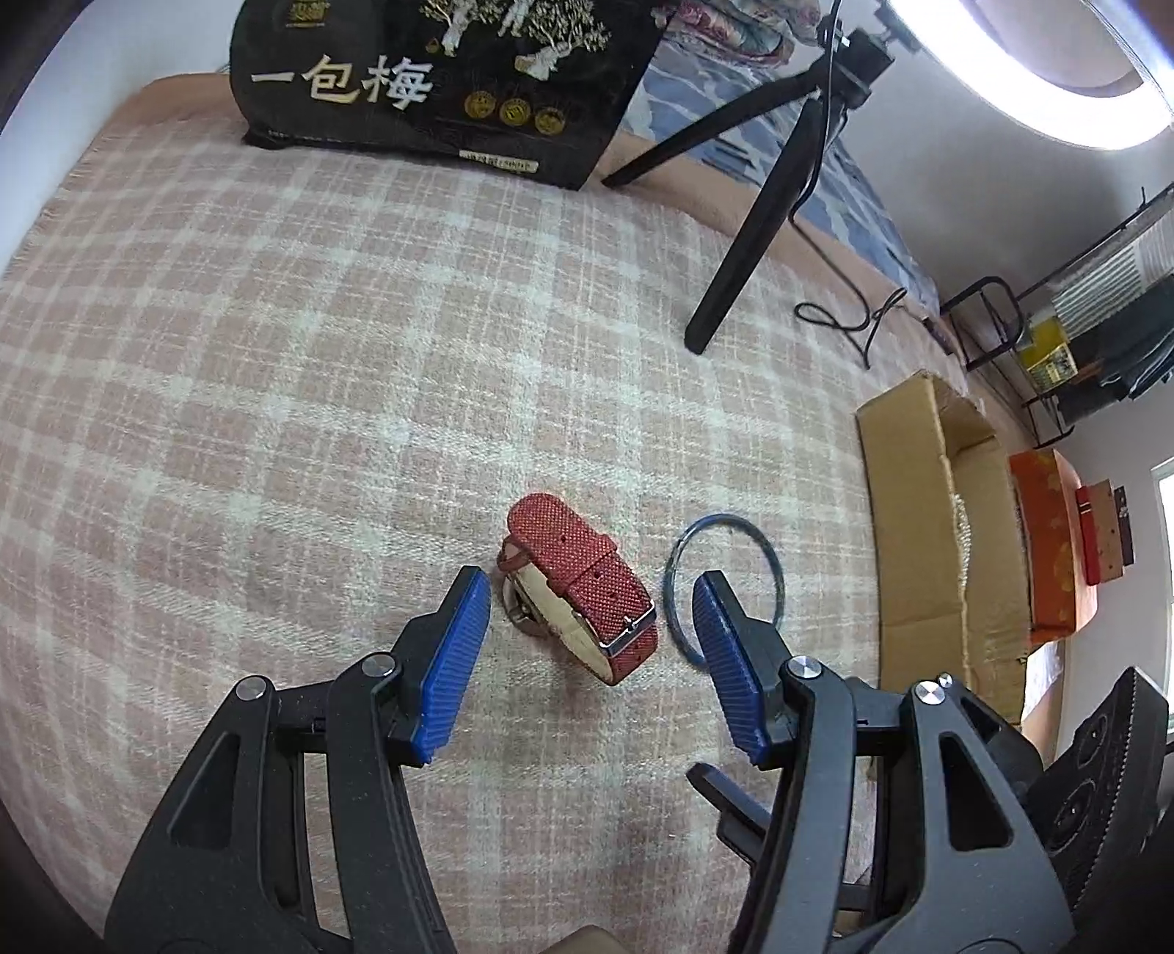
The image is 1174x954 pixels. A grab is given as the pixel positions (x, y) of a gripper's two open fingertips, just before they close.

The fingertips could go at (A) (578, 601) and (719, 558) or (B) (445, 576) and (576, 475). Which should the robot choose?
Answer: B

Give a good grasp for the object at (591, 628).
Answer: [[505, 658], [608, 531]]

